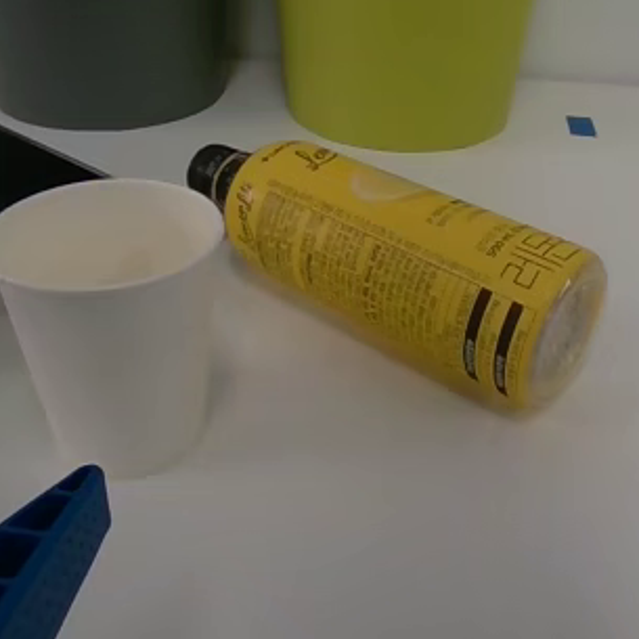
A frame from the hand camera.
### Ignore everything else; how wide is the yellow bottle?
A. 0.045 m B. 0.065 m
B

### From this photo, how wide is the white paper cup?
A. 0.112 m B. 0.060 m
B

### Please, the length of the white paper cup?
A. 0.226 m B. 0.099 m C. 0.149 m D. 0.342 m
B

